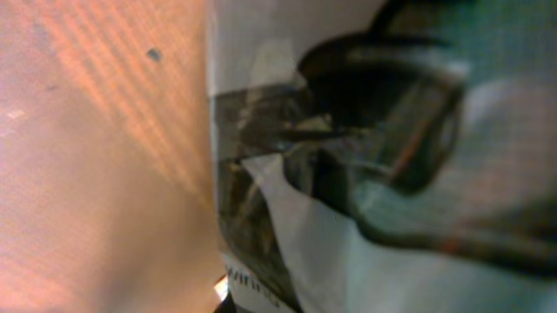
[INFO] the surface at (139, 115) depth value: 0.31 metres
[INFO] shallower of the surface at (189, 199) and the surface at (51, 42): the surface at (51, 42)
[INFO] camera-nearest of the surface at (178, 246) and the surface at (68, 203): the surface at (68, 203)
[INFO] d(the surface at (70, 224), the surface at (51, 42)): 0.18 metres
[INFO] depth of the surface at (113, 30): 0.27 metres
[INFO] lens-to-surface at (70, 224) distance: 0.29 metres
